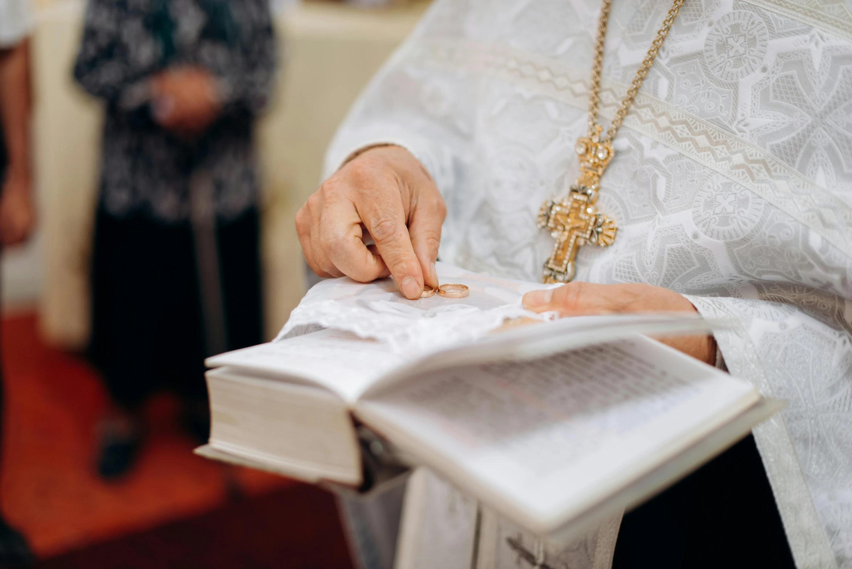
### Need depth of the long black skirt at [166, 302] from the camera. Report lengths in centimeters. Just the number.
196.2

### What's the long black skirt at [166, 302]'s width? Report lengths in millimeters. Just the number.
390

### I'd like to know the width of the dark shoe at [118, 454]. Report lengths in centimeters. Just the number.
8.2

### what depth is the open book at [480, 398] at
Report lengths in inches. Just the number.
23.0

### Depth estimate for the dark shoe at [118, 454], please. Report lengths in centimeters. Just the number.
187.2

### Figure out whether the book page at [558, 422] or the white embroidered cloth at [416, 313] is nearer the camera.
book page

